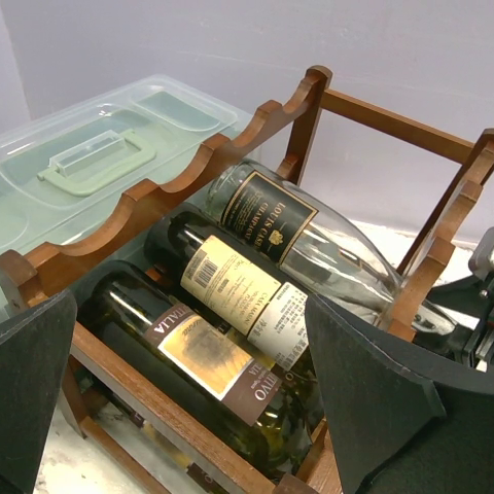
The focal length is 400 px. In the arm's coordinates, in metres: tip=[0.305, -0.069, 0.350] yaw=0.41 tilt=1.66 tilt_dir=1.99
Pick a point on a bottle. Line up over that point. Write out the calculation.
Bottle: at (231, 393)
Going straight down, the gripper lands at: (178, 406)
Error right in the image ≈ 0.037 m
Error up in the image ≈ 0.034 m
Image right, in the arm's axes = (cos(yaw), sin(yaw)) = (cos(0.41), sin(0.41)) = (0.917, 0.399)
Image up, in the arm's axes = (-sin(yaw), cos(yaw)) = (-0.399, 0.917)
Move = error right * image right + error up * image up = 0.037 * (0.917, 0.399) + 0.034 * (-0.399, 0.917) = (0.020, 0.046) m
New position = tip + move = (0.305, -0.069) + (0.020, 0.046) = (0.325, -0.023) m
Distance to move = sqrt(0.020^2 + 0.046^2) = 0.050 m
Lined up before the move (within 0.02 m)? 0.050 >= 0.02, so no
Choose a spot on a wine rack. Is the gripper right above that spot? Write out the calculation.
Wine rack: at (36, 275)
Going straight down, the gripper lands at: (178, 406)
Error right in the image ≈ -0.093 m
Error up in the image ≈ 0.073 m
Image right, in the arm's axes = (cos(yaw), sin(yaw)) = (cos(0.41), sin(0.41)) = (0.917, 0.399)
Image up, in the arm's axes = (-sin(yaw), cos(yaw)) = (-0.399, 0.917)
Move = error right * image right + error up * image up = -0.093 * (0.917, 0.399) + 0.073 * (-0.399, 0.917) = (-0.114, 0.030) m
New position = tip + move = (0.305, -0.069) + (-0.114, 0.030) = (0.191, -0.039) m
Distance to move = sqrt((-0.114)^2 + 0.030^2) = 0.118 m
Lined up (within 0.02 m)? 0.118 >= 0.02, so no
